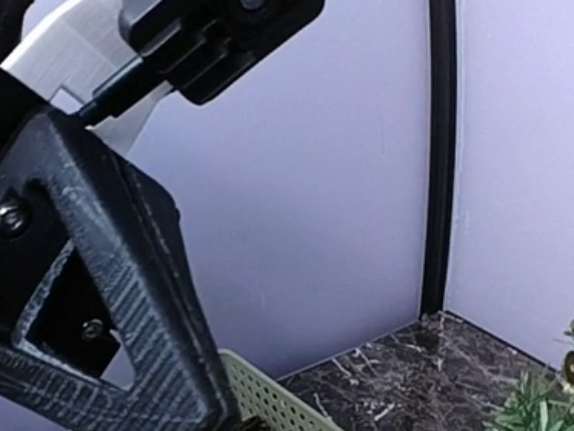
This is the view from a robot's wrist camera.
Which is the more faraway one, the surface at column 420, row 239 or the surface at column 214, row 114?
the surface at column 420, row 239

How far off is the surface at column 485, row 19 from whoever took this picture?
about 68.9 centimetres

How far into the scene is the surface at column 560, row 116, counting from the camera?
about 63.0 centimetres

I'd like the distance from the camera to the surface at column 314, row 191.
about 69.6 centimetres

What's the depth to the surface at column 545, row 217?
about 68.0 centimetres

